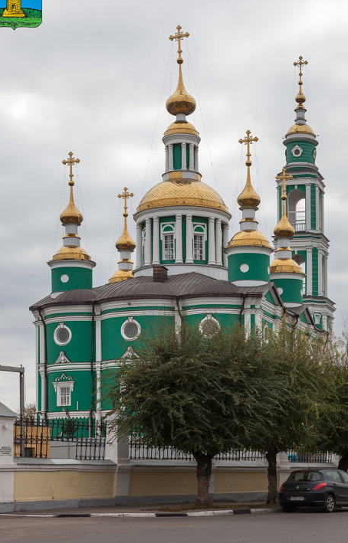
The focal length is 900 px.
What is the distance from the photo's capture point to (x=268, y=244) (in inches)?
1945

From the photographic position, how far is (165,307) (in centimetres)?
4570

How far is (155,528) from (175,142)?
4124 cm

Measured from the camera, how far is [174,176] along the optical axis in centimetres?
5447

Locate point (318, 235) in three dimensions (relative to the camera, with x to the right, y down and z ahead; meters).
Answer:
(10.68, -2.66, 66.21)

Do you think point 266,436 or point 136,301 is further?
point 136,301

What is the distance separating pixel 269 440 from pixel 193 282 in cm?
2490

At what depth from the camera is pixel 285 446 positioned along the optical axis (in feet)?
78.5

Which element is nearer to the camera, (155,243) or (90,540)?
(90,540)

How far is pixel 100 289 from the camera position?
50331 mm

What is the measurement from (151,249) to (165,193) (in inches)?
135

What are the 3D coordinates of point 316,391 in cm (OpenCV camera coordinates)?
(382, 323, 2408)

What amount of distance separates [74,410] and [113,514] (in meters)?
28.4

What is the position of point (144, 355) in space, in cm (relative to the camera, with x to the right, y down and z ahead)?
(-72, 205, 2183)

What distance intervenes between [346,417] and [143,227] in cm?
2892

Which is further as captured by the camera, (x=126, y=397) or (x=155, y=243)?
(x=155, y=243)

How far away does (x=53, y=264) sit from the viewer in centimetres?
5252

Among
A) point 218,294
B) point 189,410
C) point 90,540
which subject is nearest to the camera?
point 90,540

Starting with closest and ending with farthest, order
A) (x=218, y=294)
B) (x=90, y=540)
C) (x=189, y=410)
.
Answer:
(x=90, y=540) < (x=189, y=410) < (x=218, y=294)

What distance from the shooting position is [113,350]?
153ft

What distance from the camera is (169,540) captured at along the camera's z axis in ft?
43.7

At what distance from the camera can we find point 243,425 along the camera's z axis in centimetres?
2108

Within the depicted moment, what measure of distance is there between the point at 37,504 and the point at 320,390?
8.67 metres
